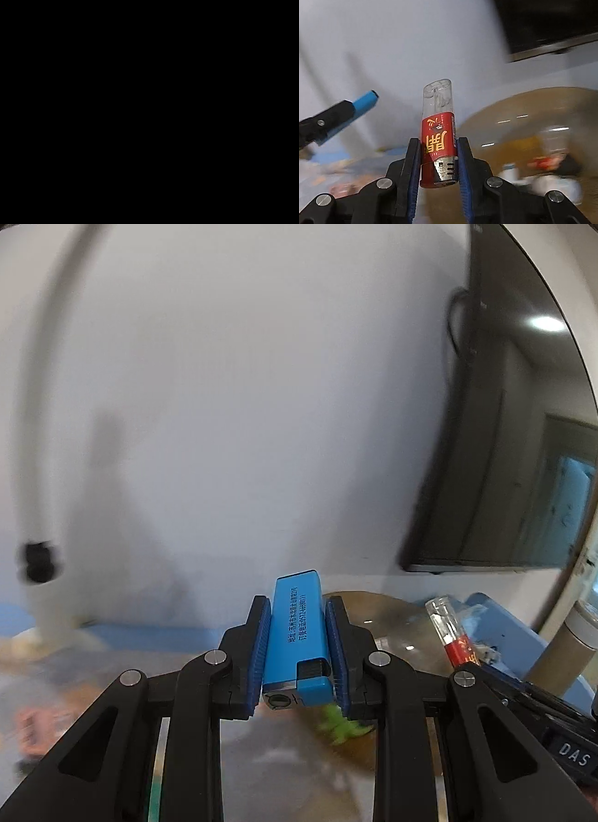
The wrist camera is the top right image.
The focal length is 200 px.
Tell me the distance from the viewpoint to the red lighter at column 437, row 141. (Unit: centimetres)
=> Roughly 11.6cm.
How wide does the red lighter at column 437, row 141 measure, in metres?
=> Roughly 0.022m.
